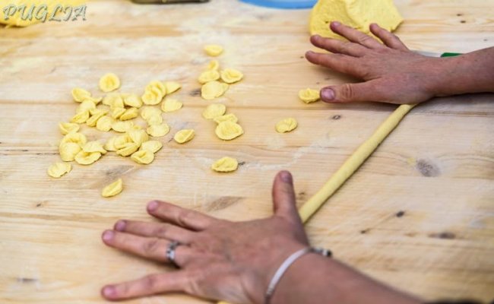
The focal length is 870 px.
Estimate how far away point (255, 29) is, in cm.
135.5
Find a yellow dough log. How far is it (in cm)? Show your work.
Location: (353, 163)
Endpoints: (302, 220), (413, 104)
Span in pixels = √((413 - 302)² + (220 - 104)²) = 161 px
Actual span ≈ 19.0 cm
Distance = focal length × actual span / span in pixels = 870 × 19.0 / 161 = 102.7 cm
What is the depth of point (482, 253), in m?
0.919
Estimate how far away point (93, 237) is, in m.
0.998
